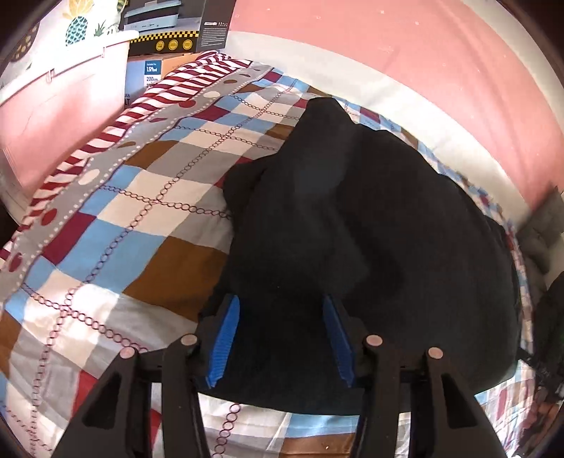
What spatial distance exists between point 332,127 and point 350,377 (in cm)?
21.9

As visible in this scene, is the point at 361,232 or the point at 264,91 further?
the point at 264,91

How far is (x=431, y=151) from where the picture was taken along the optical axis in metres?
0.574

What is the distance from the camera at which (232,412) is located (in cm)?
11.3

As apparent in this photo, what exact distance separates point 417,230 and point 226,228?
17.1 cm

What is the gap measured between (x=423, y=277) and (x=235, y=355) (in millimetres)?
140

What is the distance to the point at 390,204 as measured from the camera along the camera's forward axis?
6.40 inches

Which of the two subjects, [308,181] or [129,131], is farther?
[129,131]

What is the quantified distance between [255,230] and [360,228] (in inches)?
2.98

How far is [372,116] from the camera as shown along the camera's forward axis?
510 mm

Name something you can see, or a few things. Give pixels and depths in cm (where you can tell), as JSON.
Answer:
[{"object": "pink wall", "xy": [404, 45]}, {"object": "large black garment", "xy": [352, 226], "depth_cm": 15.1}, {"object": "checkered bedsheet", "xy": [141, 218], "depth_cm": 17.7}, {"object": "pink storage bin", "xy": [53, 92]}]

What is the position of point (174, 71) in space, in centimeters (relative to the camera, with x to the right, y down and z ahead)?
(-25.1, -41.0, 35.4)

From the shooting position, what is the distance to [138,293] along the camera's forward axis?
0.139 meters

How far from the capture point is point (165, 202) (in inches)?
7.65

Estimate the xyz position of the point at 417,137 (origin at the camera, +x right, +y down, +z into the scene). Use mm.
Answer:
(470, -352, 561)

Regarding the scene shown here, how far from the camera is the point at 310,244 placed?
0.135 m

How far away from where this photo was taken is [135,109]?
0.286 meters

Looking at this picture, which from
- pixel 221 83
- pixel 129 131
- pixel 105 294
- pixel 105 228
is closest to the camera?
pixel 105 294
